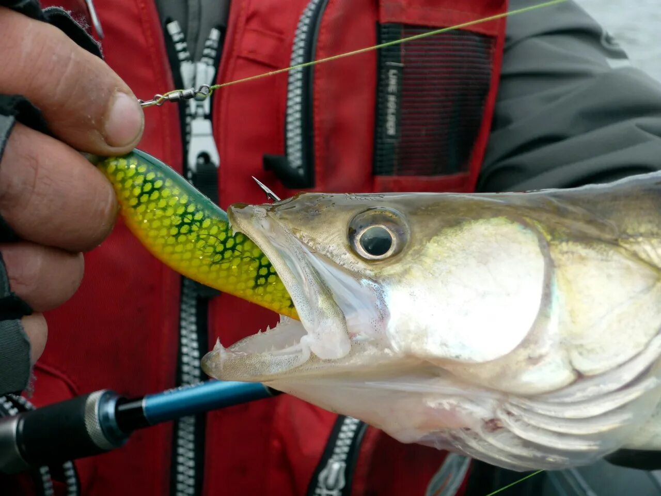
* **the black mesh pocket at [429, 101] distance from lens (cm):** 44.5
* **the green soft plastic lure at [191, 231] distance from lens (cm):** 29.1
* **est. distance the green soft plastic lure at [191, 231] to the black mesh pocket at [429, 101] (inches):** 7.6
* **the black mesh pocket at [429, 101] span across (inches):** 2.1
